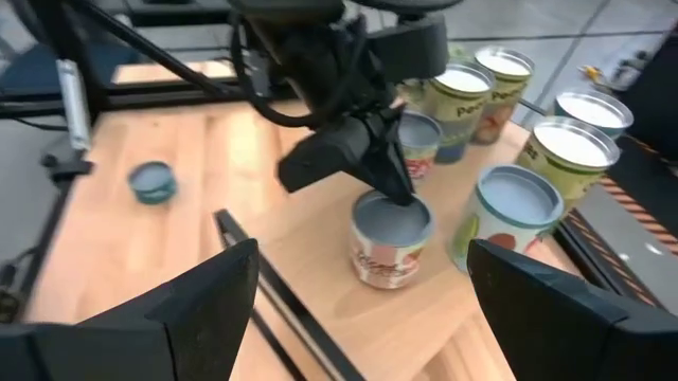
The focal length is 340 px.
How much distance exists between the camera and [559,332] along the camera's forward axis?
0.071 metres

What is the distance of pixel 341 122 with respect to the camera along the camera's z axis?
8.49 inches

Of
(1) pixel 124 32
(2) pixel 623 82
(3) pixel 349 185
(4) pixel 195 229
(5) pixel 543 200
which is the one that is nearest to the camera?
(5) pixel 543 200

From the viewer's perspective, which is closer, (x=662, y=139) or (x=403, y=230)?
(x=403, y=230)

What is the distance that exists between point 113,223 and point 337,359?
427 mm

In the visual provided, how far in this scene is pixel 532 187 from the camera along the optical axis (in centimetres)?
28.0

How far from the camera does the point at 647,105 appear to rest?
201.8 centimetres

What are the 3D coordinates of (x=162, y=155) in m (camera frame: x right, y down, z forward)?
(-0.304, -0.065, 0.599)

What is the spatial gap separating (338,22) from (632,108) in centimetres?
265.9

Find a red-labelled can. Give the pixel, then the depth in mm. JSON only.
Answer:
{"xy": [391, 242], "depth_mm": 263}

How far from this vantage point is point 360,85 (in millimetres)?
235

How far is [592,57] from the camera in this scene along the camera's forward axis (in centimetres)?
292.3

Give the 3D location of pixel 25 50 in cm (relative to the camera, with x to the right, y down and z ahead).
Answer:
(-140.9, -64.5, 154.7)

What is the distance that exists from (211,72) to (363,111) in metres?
0.665

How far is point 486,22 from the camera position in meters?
3.285

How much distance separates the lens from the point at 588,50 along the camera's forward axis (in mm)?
3020

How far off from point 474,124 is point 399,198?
15.3 centimetres

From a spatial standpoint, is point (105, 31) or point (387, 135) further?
point (105, 31)
